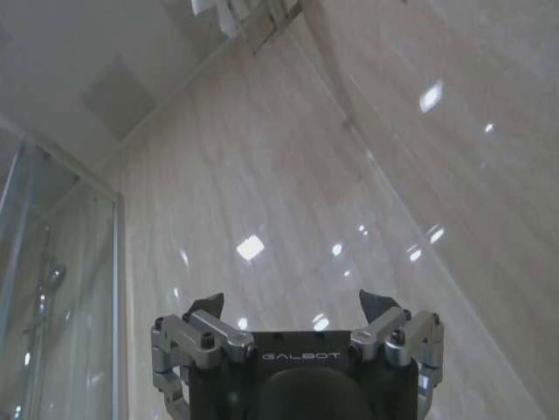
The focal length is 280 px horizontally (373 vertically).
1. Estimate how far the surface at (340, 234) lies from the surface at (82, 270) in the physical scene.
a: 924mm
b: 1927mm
a: 924mm
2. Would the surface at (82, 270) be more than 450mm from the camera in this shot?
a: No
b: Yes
b: Yes
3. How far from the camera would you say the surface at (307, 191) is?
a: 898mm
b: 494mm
a: 898mm
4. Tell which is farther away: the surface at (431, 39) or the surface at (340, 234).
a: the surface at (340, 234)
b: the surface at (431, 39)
a: the surface at (340, 234)
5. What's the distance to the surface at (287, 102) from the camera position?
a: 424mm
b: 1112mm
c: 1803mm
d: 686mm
b: 1112mm
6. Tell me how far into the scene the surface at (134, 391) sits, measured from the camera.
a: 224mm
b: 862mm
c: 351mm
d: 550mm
b: 862mm
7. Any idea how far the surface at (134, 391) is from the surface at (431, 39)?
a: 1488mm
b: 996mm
b: 996mm
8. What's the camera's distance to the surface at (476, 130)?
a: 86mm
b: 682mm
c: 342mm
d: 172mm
c: 342mm
